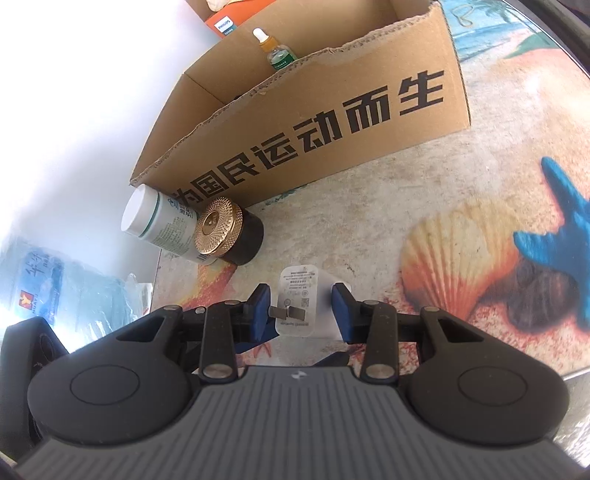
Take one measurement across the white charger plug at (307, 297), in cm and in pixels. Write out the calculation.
True size ≈ 3.8 cm
Opposite edges: (304, 336), (310, 264)
Size in pixels = √((310 − 304)² + (336 − 264)²) = 72 px
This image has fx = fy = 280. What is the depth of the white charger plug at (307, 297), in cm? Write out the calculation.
Depth = focal length × true size / size in pixels = 280 × 3.8 / 72 = 14.8 cm
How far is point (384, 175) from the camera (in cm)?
21.4
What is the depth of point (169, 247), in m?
0.260
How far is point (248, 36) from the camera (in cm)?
30.3
